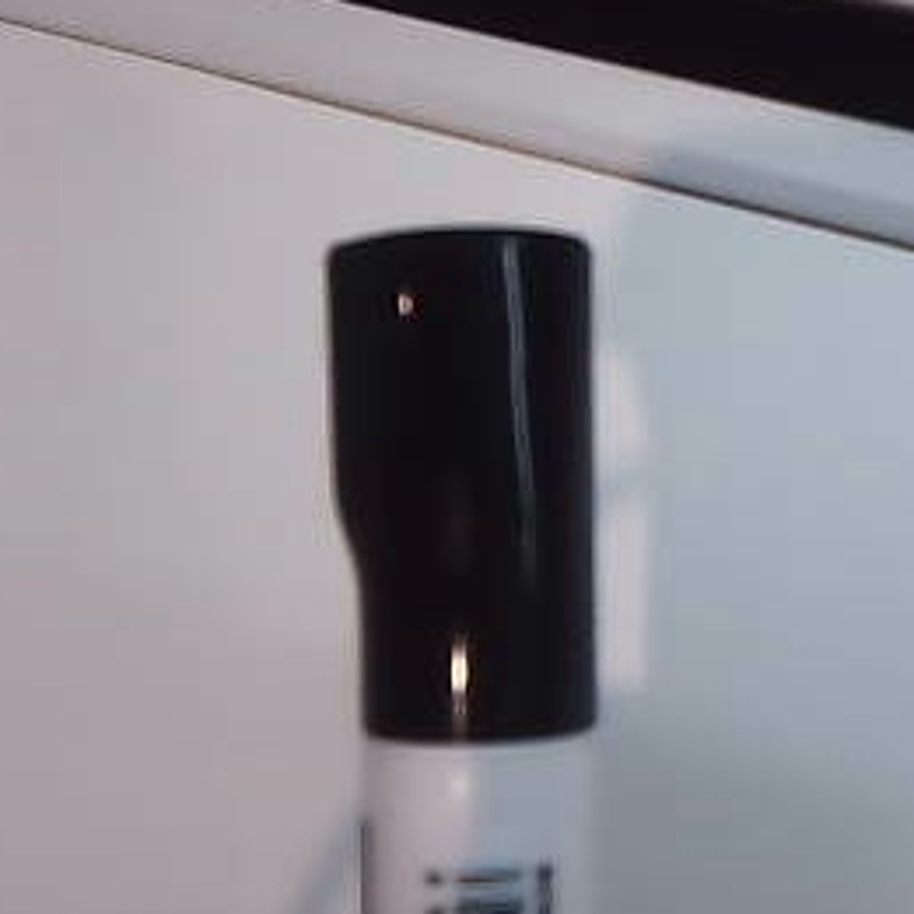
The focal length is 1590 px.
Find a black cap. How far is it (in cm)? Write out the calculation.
Position in the image: (460, 327)
Endpoints: (456, 229), (467, 740)
Span in pixels = sqrt((467 - 456)^2 + (740 - 229)^2) = 511 px
Real span ≈ 3.1 cm
Distance from the camera = focal length * real span / span in pixels = 1590 * 3.1 / 511 = 9.6 cm
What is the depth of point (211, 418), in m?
0.201
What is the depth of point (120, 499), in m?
0.201
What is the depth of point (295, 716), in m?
0.190
